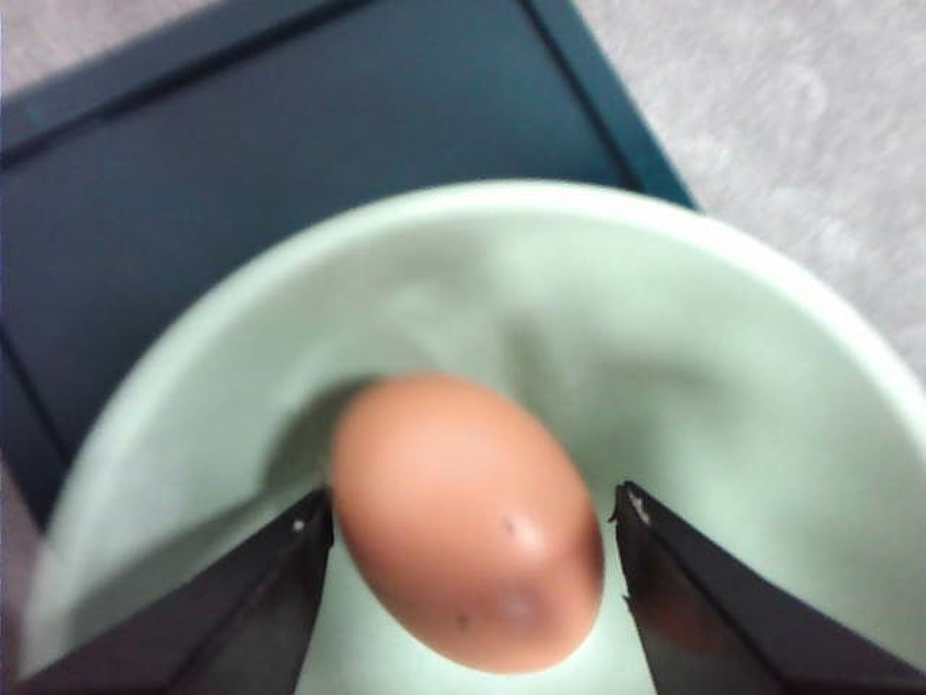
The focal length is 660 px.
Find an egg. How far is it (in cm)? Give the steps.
Position in the image: (465, 510)
Opposite edges: (382, 380), (555, 662)
Apparent size = √((555 - 382)² + (662 - 380)²) = 331 px
True size ≈ 5.4 cm
Distance = focal length · true size / apparent size = 660 · 5.4 / 331 = 10.8 cm
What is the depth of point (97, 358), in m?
0.146
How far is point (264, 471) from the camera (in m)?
0.115
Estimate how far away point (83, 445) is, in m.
0.143
